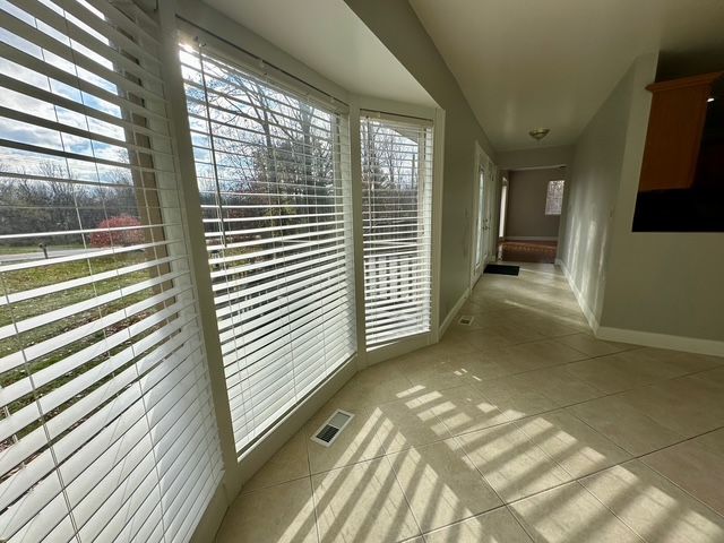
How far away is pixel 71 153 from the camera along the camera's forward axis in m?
0.68

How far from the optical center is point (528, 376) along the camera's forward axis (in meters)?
2.16

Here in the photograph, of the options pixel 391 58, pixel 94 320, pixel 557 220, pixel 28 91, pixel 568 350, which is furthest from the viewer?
pixel 557 220

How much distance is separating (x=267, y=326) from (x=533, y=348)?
2.33 meters

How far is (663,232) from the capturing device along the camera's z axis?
241 cm

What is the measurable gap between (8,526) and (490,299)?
13.9 ft

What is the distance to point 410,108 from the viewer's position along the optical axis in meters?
2.12

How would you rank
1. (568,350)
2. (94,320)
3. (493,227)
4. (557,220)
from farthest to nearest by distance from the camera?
(557,220) > (493,227) > (568,350) > (94,320)

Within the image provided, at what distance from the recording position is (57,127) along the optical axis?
0.64m

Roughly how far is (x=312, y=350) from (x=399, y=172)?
140cm

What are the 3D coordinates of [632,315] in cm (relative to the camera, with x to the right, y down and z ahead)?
(243, 39, 263)

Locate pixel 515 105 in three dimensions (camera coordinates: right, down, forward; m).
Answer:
(1.76, -1.90, 3.37)

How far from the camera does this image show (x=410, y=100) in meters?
2.05

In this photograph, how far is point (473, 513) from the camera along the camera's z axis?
1.21 meters

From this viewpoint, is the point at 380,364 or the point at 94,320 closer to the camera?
the point at 94,320

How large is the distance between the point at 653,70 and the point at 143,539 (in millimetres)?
3935

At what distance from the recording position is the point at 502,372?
2223 mm

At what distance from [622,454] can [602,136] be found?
337cm

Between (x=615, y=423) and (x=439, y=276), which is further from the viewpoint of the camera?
(x=439, y=276)

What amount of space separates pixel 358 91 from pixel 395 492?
2184 millimetres

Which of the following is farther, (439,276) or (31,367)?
(439,276)

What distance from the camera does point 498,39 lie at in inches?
79.0

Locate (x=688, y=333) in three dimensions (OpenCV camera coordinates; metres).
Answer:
(2.74, 0.52, 2.46)
